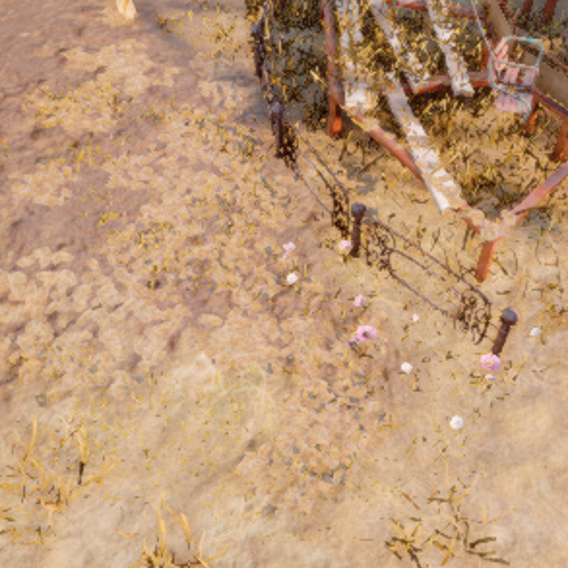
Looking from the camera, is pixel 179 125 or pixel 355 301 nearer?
pixel 355 301

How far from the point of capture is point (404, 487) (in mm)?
5201

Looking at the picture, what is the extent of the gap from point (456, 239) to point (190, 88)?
4538 mm

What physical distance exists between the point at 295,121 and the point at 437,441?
514 cm

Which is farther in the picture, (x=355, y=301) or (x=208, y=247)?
(x=208, y=247)

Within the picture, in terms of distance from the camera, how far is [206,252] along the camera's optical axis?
7.07 meters

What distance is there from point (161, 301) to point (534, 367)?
386 centimetres

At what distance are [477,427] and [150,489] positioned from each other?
2.95 meters

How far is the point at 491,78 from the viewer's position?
659 cm

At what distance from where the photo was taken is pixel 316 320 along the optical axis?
21.1 feet

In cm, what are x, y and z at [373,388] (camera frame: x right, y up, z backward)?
(88, -101, -586)

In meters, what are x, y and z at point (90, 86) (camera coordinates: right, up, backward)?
(-2.55, 2.70, -9.30)

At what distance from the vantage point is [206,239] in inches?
284

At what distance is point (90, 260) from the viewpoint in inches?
279

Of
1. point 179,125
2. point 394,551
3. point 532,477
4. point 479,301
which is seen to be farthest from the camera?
point 179,125

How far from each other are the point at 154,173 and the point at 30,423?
3.34 metres

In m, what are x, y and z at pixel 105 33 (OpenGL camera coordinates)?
(-2.60, 3.81, -10.33)

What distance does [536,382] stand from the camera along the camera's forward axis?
19.1 feet

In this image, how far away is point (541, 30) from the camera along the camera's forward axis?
476 inches

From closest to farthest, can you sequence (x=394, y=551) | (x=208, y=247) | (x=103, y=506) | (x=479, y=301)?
1. (x=394, y=551)
2. (x=103, y=506)
3. (x=479, y=301)
4. (x=208, y=247)

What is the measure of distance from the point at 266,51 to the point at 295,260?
4.71 metres

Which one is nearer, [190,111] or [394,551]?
[394,551]

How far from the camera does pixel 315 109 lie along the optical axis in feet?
29.4
